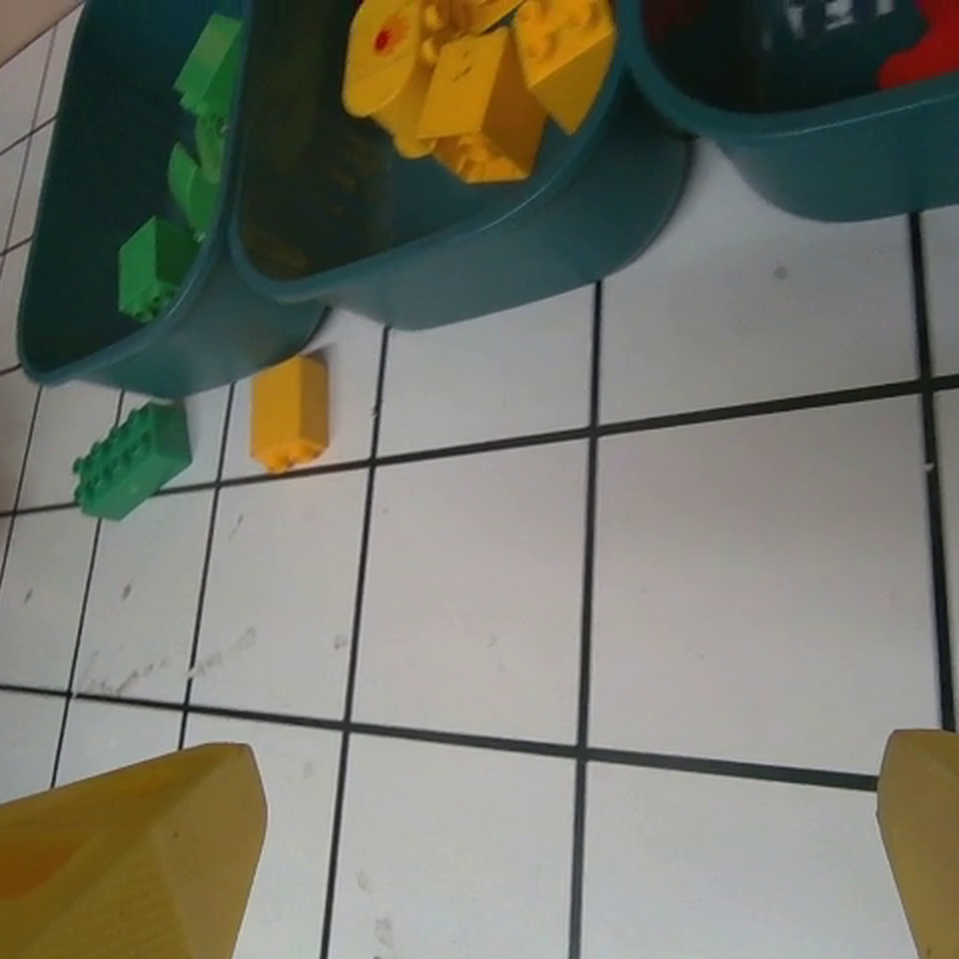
Is a left pan the correct fix for the green container at <836, 148> being off-centre?
no
If the camera were pointing due south, would the yellow brick at <290, 394> be east or west of the green brick at <124, 468>?
west
In a horizontally mirrored copy of this shot, the yellow brick at <290, 394> sits on which side of the green brick at <124, 468>, left or right?
left
